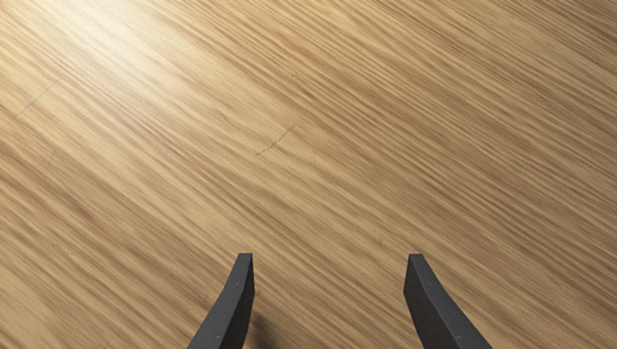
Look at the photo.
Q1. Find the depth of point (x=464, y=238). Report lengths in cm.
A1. 18.8 cm

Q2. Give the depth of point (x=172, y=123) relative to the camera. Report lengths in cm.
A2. 18.4 cm

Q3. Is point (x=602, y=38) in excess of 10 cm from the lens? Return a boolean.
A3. true

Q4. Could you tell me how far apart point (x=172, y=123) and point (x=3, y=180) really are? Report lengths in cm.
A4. 7.5 cm

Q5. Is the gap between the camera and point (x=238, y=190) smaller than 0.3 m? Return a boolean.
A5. true

